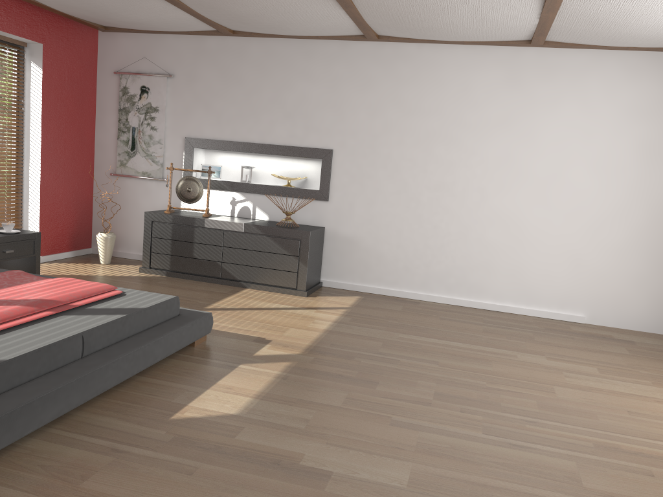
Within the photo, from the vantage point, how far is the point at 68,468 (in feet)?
7.03

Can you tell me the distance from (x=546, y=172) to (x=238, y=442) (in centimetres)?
388

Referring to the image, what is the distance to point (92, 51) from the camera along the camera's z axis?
20.0 feet

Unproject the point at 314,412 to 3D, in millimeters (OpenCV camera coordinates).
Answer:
(-84, 806, 2820)

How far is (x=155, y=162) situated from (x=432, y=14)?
3.39 metres

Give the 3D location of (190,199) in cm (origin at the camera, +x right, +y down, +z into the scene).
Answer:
(-140, -49, 571)

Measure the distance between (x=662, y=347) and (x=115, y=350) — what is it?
4156 millimetres

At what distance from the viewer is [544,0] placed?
372cm

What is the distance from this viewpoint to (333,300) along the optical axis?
5.23 meters

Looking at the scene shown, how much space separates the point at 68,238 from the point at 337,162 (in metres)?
2.97

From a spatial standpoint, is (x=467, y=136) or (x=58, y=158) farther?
(x=58, y=158)

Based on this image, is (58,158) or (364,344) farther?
(58,158)

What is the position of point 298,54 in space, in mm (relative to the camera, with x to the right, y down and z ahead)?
(-320, -1903, 5616)

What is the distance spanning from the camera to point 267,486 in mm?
2137

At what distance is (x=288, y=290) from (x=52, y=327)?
2700 mm

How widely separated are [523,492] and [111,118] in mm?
5584

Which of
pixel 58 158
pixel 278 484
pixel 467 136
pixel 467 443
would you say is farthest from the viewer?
pixel 58 158

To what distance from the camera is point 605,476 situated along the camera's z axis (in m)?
2.44

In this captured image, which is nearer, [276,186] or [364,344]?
[364,344]

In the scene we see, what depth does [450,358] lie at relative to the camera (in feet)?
12.7

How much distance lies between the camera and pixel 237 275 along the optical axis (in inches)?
214

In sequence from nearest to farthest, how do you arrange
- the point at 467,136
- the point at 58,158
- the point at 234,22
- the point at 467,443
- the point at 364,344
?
the point at 467,443
the point at 364,344
the point at 234,22
the point at 467,136
the point at 58,158

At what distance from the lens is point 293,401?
9.60ft
